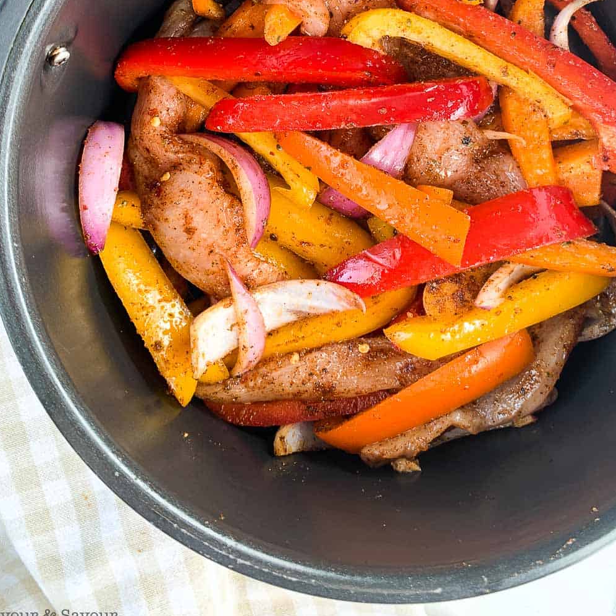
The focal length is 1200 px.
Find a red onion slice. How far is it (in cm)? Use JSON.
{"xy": [272, 314], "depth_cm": 40.3}
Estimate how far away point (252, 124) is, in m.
0.391
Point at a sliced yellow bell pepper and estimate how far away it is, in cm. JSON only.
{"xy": [456, 54], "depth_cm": 40.3}
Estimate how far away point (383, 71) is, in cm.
40.2
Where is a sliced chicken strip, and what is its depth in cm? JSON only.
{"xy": [188, 185], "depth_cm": 39.8}
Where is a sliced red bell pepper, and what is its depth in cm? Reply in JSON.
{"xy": [257, 60], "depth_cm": 39.3}
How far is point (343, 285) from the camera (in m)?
0.401
